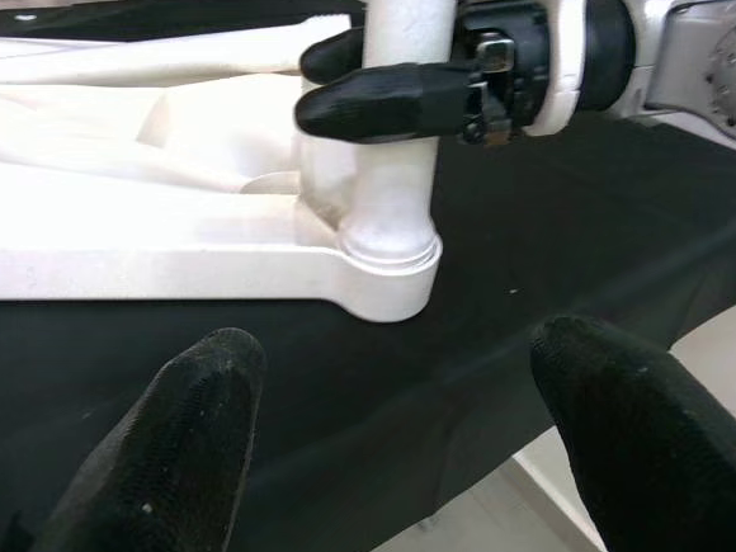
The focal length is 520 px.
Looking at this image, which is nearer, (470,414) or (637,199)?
(470,414)

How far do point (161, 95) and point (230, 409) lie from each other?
1.397 feet

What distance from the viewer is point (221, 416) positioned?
77 mm

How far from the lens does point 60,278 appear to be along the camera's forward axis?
0.279 m

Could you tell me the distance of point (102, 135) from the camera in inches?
15.20

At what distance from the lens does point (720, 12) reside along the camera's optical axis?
0.197m

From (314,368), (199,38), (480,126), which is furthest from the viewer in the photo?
(199,38)

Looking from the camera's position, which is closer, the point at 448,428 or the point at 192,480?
the point at 192,480

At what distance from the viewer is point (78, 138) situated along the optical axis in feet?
1.203

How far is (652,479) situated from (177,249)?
25.1cm

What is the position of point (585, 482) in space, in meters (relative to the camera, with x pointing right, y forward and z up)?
(0.035, 0.082, -0.033)

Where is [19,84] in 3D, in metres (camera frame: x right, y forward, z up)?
(-0.299, 0.448, 0.165)

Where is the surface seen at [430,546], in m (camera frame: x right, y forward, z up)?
(0.108, 0.880, -0.464)

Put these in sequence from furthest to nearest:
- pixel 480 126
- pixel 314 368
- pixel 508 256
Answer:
pixel 508 256
pixel 314 368
pixel 480 126

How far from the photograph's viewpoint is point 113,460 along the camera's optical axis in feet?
0.205

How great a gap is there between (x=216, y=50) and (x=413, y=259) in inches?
12.26

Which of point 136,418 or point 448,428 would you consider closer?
point 136,418

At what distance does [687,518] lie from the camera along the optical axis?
6.2 cm

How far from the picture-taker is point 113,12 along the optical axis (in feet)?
2.644

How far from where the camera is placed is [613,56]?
20.8 cm

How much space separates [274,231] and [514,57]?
15.6 centimetres

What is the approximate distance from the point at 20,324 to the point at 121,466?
0.268m

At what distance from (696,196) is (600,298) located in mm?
206
